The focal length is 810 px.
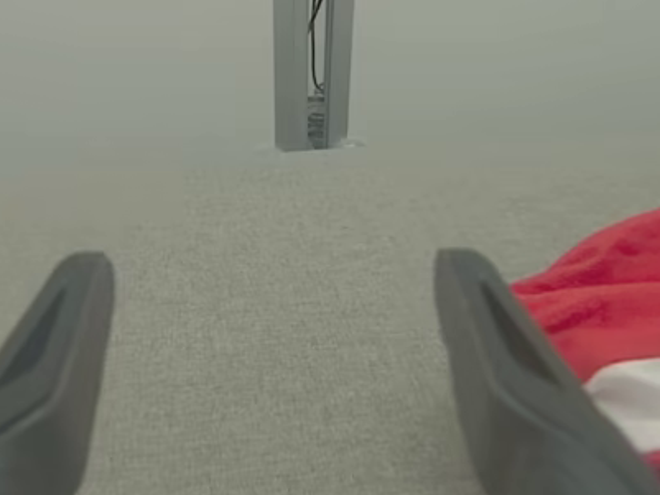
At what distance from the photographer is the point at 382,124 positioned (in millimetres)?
764

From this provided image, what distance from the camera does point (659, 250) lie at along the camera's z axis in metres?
0.23

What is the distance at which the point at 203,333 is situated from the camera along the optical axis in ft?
0.98

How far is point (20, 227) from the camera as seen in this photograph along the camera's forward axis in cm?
37.5

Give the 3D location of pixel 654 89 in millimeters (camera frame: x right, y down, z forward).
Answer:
(309, -151, 780)

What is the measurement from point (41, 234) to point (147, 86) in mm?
350

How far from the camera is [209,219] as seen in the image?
1.241ft

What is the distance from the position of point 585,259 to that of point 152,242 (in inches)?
7.62

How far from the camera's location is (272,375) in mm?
280

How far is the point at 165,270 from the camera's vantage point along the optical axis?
336mm

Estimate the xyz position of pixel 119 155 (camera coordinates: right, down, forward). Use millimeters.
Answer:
(-189, -82, 717)

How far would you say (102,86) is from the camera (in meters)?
0.68

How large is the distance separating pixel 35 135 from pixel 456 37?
1.266ft

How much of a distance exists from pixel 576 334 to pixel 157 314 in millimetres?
158

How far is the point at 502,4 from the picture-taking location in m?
0.71

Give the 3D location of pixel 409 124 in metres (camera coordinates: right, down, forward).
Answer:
(0.074, -0.117, 0.767)

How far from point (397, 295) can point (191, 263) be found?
0.285 feet
